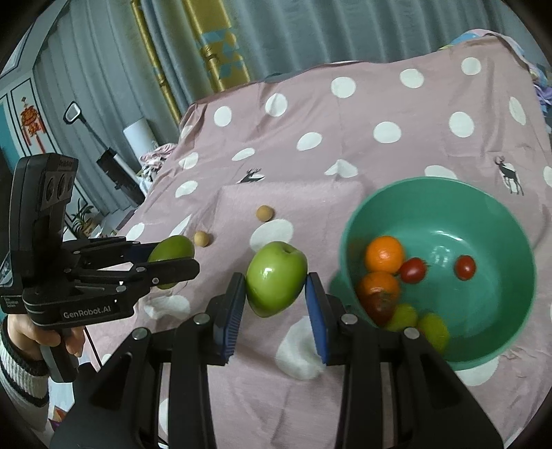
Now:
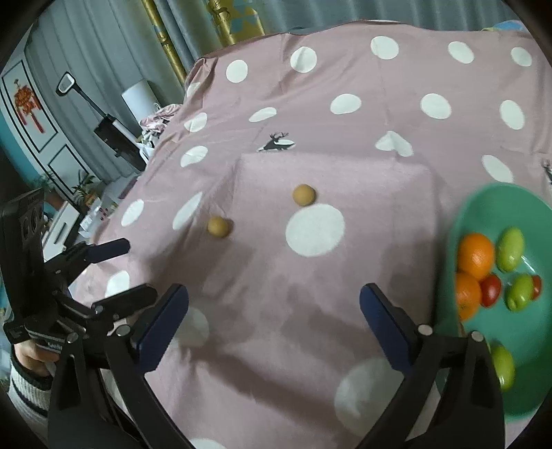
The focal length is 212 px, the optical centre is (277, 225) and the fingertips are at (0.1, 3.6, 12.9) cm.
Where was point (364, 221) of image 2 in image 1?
[307, 228]
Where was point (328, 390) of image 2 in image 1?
[273, 346]
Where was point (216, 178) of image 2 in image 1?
[202, 204]
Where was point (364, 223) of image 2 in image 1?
[307, 229]
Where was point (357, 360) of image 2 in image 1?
[295, 321]
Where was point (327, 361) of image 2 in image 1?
[274, 324]
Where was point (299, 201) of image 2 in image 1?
[261, 218]
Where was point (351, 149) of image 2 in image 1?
[306, 177]
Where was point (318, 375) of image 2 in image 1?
[267, 335]
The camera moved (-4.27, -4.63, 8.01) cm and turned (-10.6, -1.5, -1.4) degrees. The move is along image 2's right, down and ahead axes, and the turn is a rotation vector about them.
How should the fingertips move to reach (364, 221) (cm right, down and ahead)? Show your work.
In image 1: (307, 228)
Lens distortion: too large to triangulate
Depth by eye ≈ 21.5 cm
Right of the camera ≈ 9.4 cm
Down from the camera ≈ -0.4 cm
Offset = (right, down, depth) - fingertips = (9.4, -0.4, 21.5) - (0.1, 3.6, 12.9) = (9.3, -4.0, 8.6) cm
Between the fingers? no
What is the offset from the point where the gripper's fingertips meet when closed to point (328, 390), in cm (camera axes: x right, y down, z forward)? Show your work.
In image 1: (273, 346)
Lens distortion: too large to triangulate
Depth by eye ≈ 12.9 cm
Right of the camera ≈ 4.2 cm
Down from the camera ≈ 13.4 cm
Offset = (right, down, depth) - fingertips = (4.2, 13.4, 12.9) - (0.1, 3.6, 12.9) = (4.1, 9.8, 0.0) cm
Between the fingers? no
